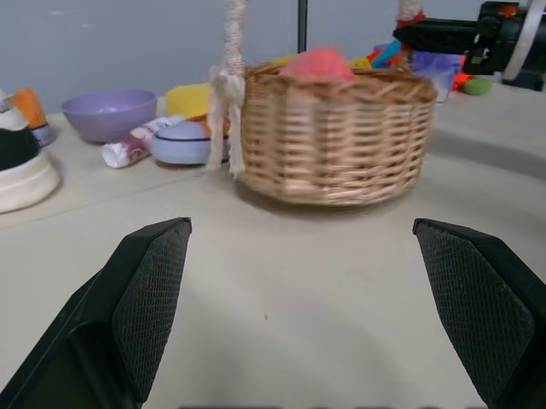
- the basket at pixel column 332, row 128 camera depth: 23.4 centimetres
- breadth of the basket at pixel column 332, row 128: 9.1 centimetres
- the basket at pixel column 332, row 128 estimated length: 15.0 centimetres
